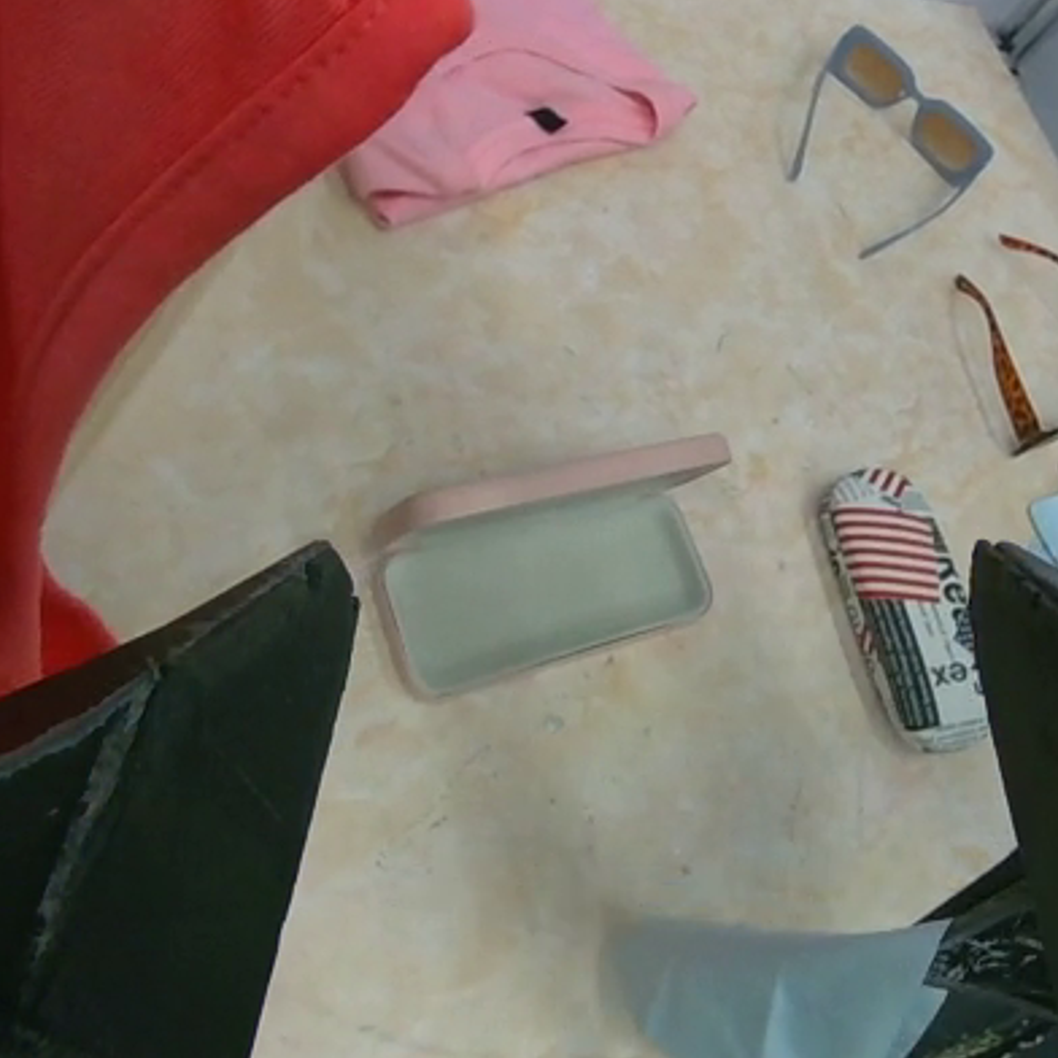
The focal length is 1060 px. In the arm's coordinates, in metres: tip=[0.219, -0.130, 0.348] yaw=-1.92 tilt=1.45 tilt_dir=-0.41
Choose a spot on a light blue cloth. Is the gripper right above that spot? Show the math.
Light blue cloth: at (778, 999)
Spot straight below the gripper: (315, 902)
Offset right in the image ≈ 0.139 m
Offset up in the image ≈ -0.037 m
Image right, in the arm's axes = (cos(yaw), sin(yaw)) = (cos(-1.92), sin(-1.92)) = (-0.342, -0.940)
Image up, in the arm's axes = (-sin(yaw), cos(yaw)) = (0.940, -0.342)
Move = offset right × image right + offset up × image up = 0.139 × (-0.342, -0.940) + (-0.037) × (0.940, -0.342) = (-0.082, -0.118) m
Target = tip + move = (0.219, -0.130) + (-0.082, -0.118) = (0.137, -0.248) m
Distance to move = √((-0.082)² + (-0.118)²) = 0.144 m
Lined up (within 0.02 m)? 0.144 ≥ 0.02, so no
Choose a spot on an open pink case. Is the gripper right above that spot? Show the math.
Open pink case: at (543, 576)
Spot straight below the gripper: (315, 902)
Offset right in the image ≈ 0.082 m
Offset up in the image ≈ 0.153 m
Image right, in the arm's axes = (cos(yaw), sin(yaw)) = (cos(-1.92), sin(-1.92)) = (-0.342, -0.940)
Image up, in the arm's axes = (-sin(yaw), cos(yaw)) = (0.940, -0.342)
Move = offset right × image right + offset up × image up = 0.082 × (-0.342, -0.940) + 0.153 × (0.940, -0.342) = (0.116, -0.129) m
Target = tip + move = (0.219, -0.130) + (0.116, -0.129) = (0.335, -0.259) m
Distance to move = √(0.116² + (-0.129)²) = 0.173 m
Lined up (within 0.02 m)? 0.173 ≥ 0.02, so no
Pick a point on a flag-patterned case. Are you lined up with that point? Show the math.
Flag-patterned case: at (908, 608)
Spot straight below the gripper: (315, 902)
Offset right in the image ≈ 0.276 m
Offset up in the image ≈ 0.159 m
Image right, in the arm's axes = (cos(yaw), sin(yaw)) = (cos(-1.92), sin(-1.92)) = (-0.342, -0.940)
Image up, in the arm's axes = (-sin(yaw), cos(yaw)) = (0.940, -0.342)
Move = offset right × image right + offset up × image up = 0.276 × (-0.342, -0.940) + 0.159 × (0.940, -0.342) = (0.055, -0.314) m
Target = tip + move = (0.219, -0.130) + (0.055, -0.314) = (0.274, -0.444) m
Distance to move = √(0.055² + (-0.314)²) = 0.319 m
Lined up (within 0.02 m)? 0.319 ≥ 0.02, so no
